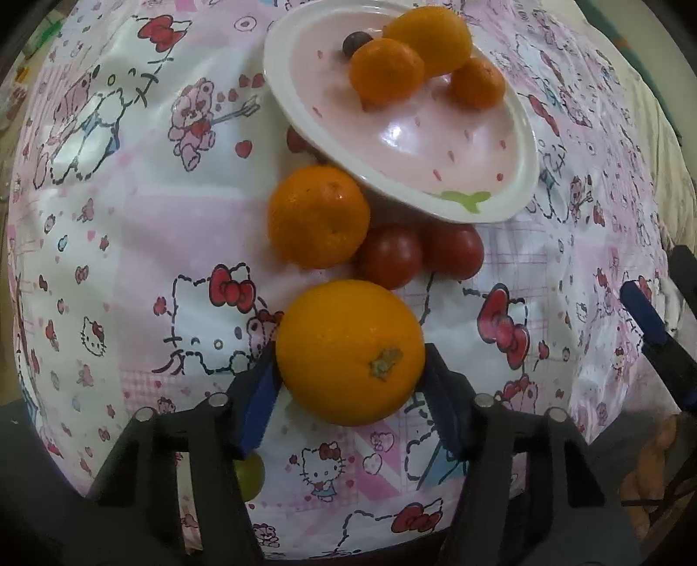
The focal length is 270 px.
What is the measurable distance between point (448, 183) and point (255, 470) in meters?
0.18

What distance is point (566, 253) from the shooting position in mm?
160

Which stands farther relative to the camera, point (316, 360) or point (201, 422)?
point (316, 360)

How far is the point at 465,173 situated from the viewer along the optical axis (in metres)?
0.15

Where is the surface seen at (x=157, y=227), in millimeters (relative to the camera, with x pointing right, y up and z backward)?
(-88, 24, -99)

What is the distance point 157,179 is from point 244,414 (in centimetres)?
11.1

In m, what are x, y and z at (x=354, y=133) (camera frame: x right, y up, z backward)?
(0.002, 0.080, -0.131)

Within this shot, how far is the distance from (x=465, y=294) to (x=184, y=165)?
16.7 centimetres

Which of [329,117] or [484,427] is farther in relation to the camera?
[329,117]

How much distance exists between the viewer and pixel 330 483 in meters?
0.11

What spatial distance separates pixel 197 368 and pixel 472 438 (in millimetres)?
111

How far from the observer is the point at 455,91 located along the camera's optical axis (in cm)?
15.3

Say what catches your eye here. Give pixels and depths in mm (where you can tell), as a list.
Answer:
- Hello Kitty bedspread (130, 209): 92 mm
- dark grape (355, 42)
- pink plate (500, 173): 153 mm
- green grape (252, 474): 93 mm
- smaller mandarin (317, 217): 99 mm

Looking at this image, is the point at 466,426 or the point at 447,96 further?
the point at 447,96

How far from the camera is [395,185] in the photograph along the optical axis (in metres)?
0.11

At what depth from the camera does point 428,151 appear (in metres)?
0.15

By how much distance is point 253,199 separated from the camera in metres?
0.12

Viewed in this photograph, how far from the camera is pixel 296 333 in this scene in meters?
0.09
